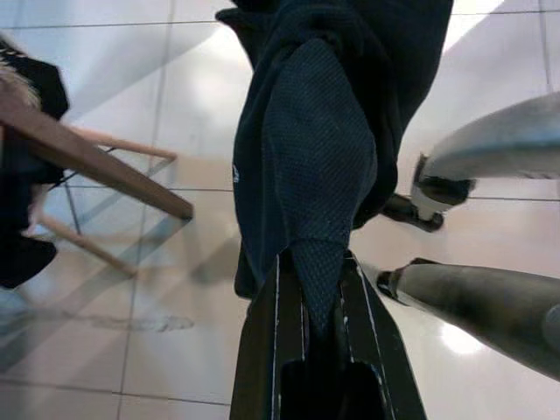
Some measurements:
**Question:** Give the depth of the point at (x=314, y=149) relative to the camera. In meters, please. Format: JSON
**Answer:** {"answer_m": 0.094}

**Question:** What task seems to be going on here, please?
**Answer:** A gripper seems to be picking up or moving a dark garment or cloth.

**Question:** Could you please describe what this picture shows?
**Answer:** A gripper holds a dark piece of fabric above a pale tiled floor, with wooden legs on the left and shiny metallic legs on the right.

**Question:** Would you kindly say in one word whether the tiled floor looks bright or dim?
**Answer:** Bright

